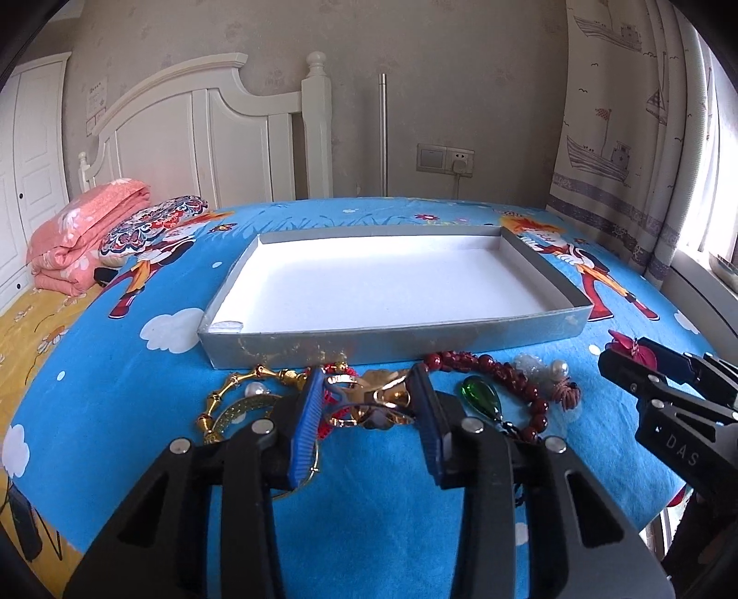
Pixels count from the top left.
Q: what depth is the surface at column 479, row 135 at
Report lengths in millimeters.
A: 712 millimeters
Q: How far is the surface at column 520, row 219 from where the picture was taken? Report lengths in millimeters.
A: 482 millimeters
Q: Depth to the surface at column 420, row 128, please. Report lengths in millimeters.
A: 735 millimeters
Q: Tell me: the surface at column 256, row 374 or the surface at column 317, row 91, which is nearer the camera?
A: The surface at column 256, row 374
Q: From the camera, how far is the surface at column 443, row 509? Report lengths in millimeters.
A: 103 millimeters
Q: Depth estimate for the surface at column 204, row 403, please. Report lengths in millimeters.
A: 150 millimeters
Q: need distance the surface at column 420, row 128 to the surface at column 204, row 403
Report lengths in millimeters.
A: 872 millimeters
